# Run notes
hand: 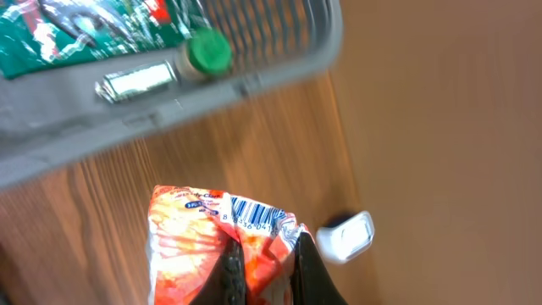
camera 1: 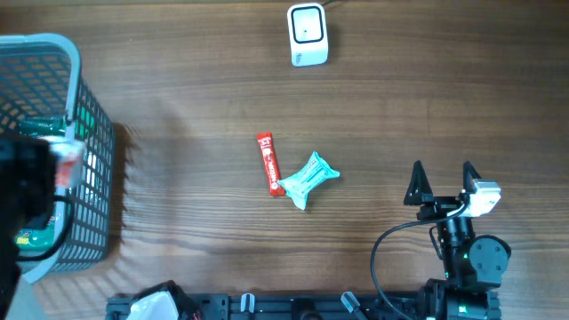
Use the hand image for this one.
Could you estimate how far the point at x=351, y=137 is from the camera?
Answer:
0.772 m.
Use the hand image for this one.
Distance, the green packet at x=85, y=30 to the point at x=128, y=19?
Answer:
0.062 m.
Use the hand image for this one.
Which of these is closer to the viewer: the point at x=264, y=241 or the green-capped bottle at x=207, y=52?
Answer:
The point at x=264, y=241.
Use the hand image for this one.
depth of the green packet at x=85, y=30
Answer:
0.377 m.
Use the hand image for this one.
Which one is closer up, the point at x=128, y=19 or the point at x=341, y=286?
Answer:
The point at x=128, y=19.
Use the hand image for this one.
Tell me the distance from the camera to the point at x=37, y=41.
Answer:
0.346 m.
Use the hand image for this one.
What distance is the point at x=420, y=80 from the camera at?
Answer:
0.574 m.
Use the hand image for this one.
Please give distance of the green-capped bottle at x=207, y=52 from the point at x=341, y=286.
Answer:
0.702 m.
